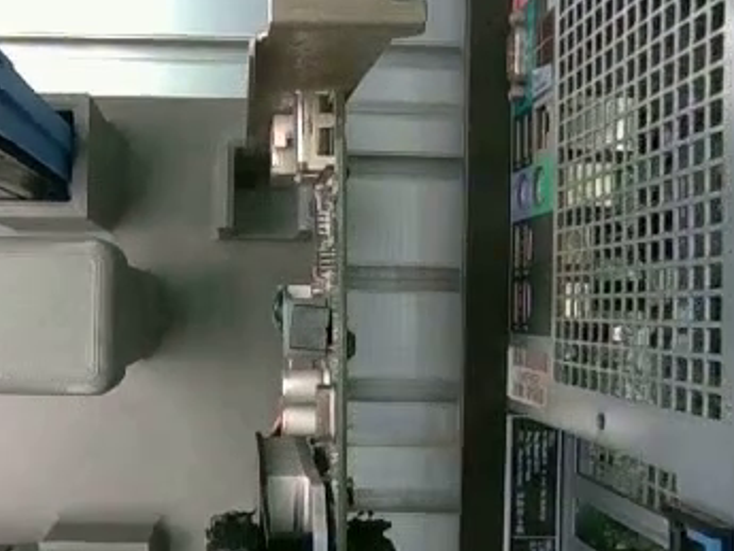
What's the distance to the card at <309, 486> from the camera position (millimeters)? No need to be exact. Number only.
Answer: 143
Point <681, 62> is less than 330 mm from camera, true?
Answer: Yes
what depth is point <405, 349> at
Give it in millimeters. No need to be exact. Number only.
Answer: 304
Find the depth of point <605, 445>. Give it in millimeters. No need to be exact. Number only.
Answer: 216
From this vantage point, how far off is point <605, 337> (millimeters)? No need to be exact. Number only.
Answer: 219
depth of point <198, 126>
Give it in millimeters. No need to be exact. Number only.
Answer: 293
How far back from the lens is point <5, 28> (millimeters)? No need to be exact. Number only.
Answer: 289
I'd like the distance from the camera to point <271, 266>. Give it in millimeters. No need to be exact. Number only.
Answer: 294
